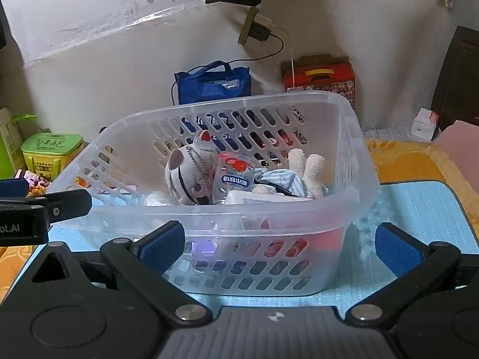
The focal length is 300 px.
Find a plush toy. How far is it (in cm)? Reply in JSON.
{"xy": [191, 166], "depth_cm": 30.2}
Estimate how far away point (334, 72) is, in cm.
105.1
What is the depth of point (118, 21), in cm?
86.9
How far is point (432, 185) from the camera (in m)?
0.345
